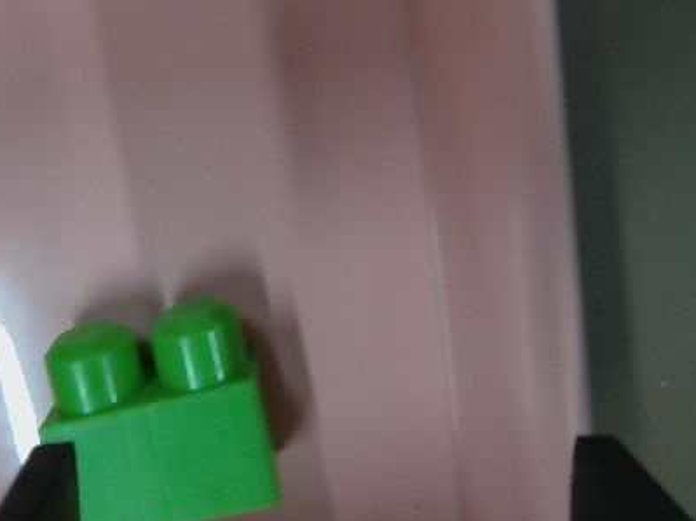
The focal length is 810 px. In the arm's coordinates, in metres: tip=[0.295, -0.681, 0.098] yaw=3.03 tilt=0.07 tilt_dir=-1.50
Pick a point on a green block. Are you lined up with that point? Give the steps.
Green block: pixel (170, 427)
Where the gripper would land: (302, 332)
Error right in the picture ≈ -0.039 m
Error up in the picture ≈ -0.019 m
Picture right, in the arm's axes = (cos(yaw), sin(yaw)) = (cos(3.03), sin(3.03)) = (-0.994, 0.111)
Picture up, in the arm's axes = (-sin(yaw), cos(yaw)) = (-0.111, -0.994)
Move = error right × picture right + error up × picture up = -0.039 × (-0.994, 0.111) + (-0.019) × (-0.111, -0.994) = (0.041, 0.015) m
Target = tip + move = (0.295, -0.681) + (0.041, 0.015) = (0.336, -0.666) m
Length of the move = √(0.041² + 0.015²) = 0.044 m
Lined up (within 0.02 m)? 0.044 ≥ 0.02, so no
